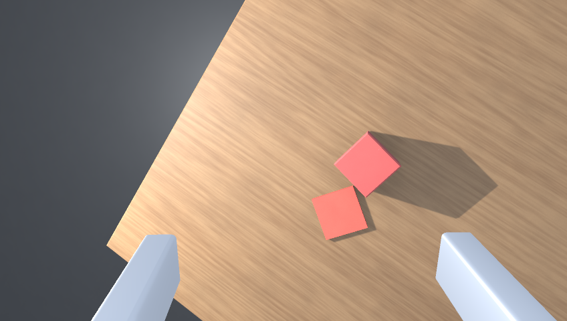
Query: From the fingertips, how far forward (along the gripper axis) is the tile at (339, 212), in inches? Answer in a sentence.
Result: Ignoring sideways offset, the tile at (339, 212) is ahead of the fingertips along the tool axis by 12.0 in.
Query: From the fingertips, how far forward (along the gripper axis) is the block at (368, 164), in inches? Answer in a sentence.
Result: Ignoring sideways offset, the block at (368, 164) is ahead of the fingertips along the tool axis by 10.7 in.
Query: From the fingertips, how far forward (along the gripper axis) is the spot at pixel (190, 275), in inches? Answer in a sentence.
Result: Ignoring sideways offset, the spot at pixel (190, 275) is ahead of the fingertips along the tool axis by 13.3 in.
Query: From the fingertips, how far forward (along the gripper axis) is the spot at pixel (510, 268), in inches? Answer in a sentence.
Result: Ignoring sideways offset, the spot at pixel (510, 268) is ahead of the fingertips along the tool axis by 10.1 in.
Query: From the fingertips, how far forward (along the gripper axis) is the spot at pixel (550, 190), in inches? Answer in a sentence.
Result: Ignoring sideways offset, the spot at pixel (550, 190) is ahead of the fingertips along the tool axis by 10.5 in.
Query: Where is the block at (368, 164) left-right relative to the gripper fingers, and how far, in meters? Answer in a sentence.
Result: For the fingers to line up with the block at (368, 164), the hand should shift 0.084 m to the right.
